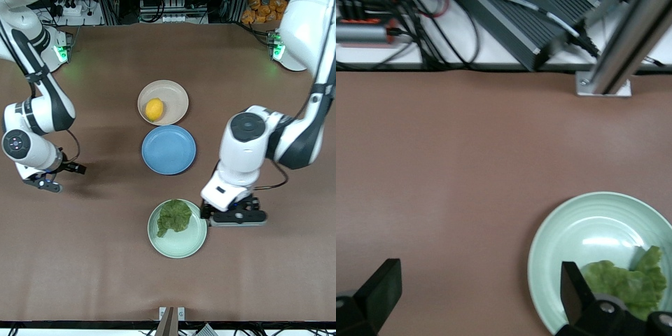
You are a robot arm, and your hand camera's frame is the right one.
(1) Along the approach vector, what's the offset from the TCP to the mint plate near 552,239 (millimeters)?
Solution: About 184 millimeters
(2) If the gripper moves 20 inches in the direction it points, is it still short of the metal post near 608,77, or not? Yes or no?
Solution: No
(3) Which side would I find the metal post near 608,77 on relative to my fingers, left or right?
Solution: Right
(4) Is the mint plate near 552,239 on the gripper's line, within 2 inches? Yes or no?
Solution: No
